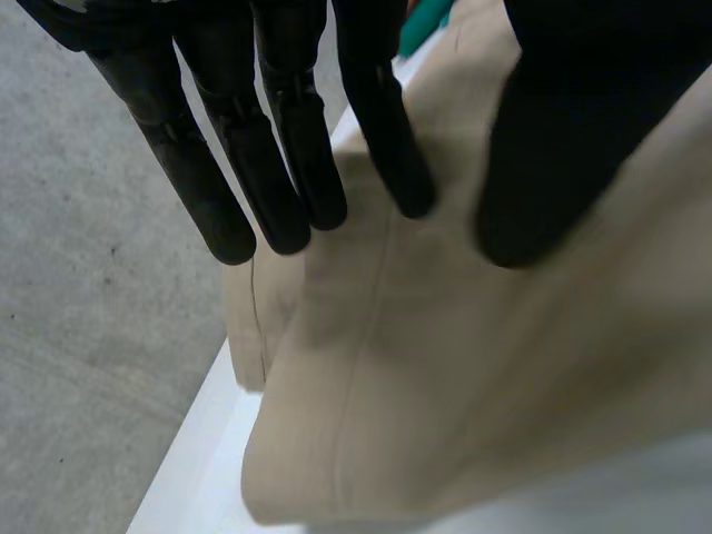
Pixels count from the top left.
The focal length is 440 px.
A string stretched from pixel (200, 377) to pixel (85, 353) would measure 126 mm.
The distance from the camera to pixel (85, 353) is 463 mm.
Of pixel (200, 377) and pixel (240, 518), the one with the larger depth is pixel (200, 377).
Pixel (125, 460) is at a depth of 451 mm.
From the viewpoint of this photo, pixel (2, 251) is 450 mm away.
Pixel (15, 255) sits 456 mm from the camera.
